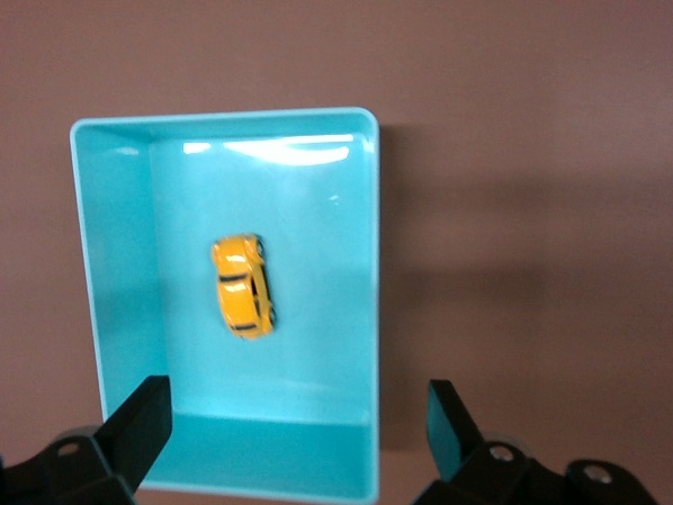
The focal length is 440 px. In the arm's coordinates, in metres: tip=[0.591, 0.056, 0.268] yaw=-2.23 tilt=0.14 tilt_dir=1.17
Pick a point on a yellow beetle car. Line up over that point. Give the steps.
Yellow beetle car: pixel (238, 254)
Where the gripper would land: (355, 267)
Gap right in the picture ≈ -0.111 m
Gap up in the picture ≈ 0.018 m
Picture right, in the arm's axes = (cos(yaw), sin(yaw)) = (cos(-2.23), sin(-2.23)) = (-0.612, -0.790)
Picture up, in the arm's axes = (-sin(yaw), cos(yaw)) = (0.790, -0.612)
Move = gap right * picture right + gap up * picture up = -0.111 * (-0.612, -0.790) + 0.018 * (0.790, -0.612) = (0.082, 0.077) m
Goal = tip + move = (0.591, 0.056) + (0.082, 0.077) = (0.673, 0.133) m
Length of the move = sqrt(0.082^2 + 0.077^2) = 0.112 m
Lined up before the move (within 0.02 m)? 0.112 >= 0.02, so no
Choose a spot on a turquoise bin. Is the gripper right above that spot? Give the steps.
Turquoise bin: pixel (277, 409)
Where the gripper would land: (355, 267)
Gap right in the picture ≈ -0.086 m
Gap up in the picture ≈ -0.158 m
Picture right, in the arm's axes = (cos(yaw), sin(yaw)) = (cos(-2.23), sin(-2.23)) = (-0.612, -0.790)
Picture up, in the arm's axes = (-sin(yaw), cos(yaw)) = (0.790, -0.612)
Move = gap right * picture right + gap up * picture up = -0.086 * (-0.612, -0.790) + (-0.158) * (0.790, -0.612) = (-0.072, 0.165) m
Goal = tip + move = (0.591, 0.056) + (-0.072, 0.165) = (0.519, 0.221) m
Length of the move = sqrt((-0.072)^2 + 0.165^2) = 0.180 m
Lined up (within 0.02 m)? 0.180 >= 0.02, so no
